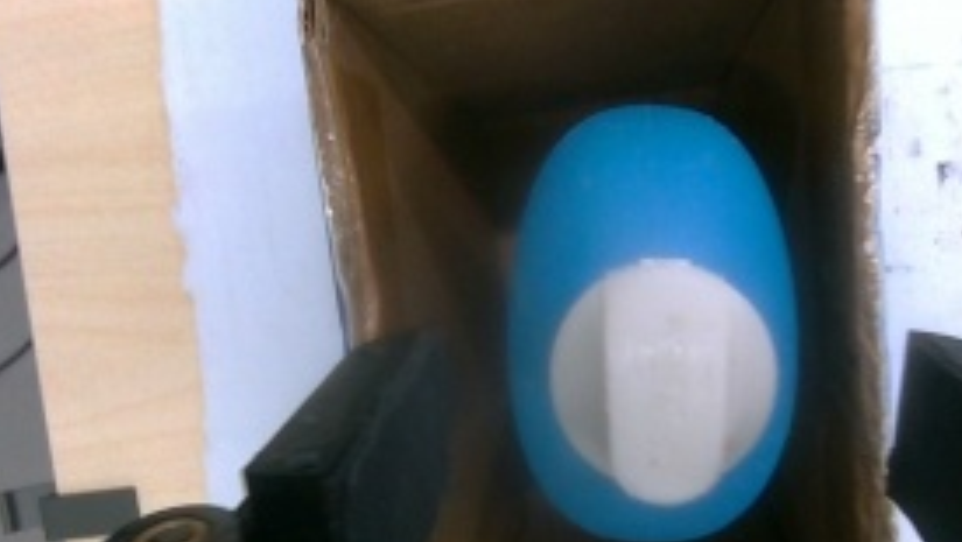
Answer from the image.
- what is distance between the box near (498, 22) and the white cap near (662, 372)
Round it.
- Approx. 4 in
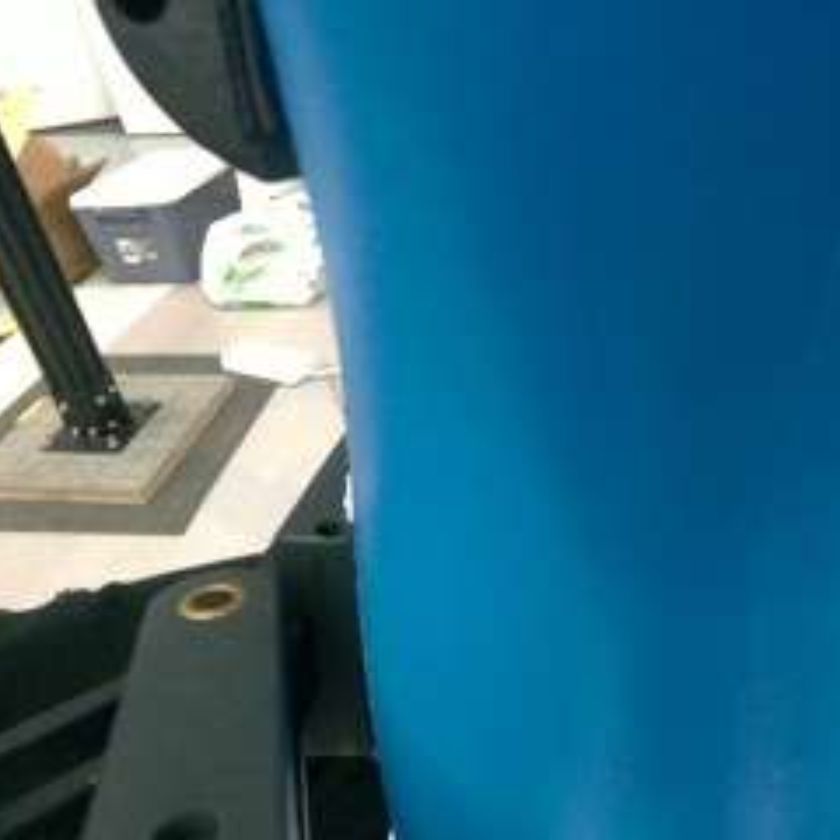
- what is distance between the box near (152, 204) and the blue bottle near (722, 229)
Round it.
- Approx. 92 in
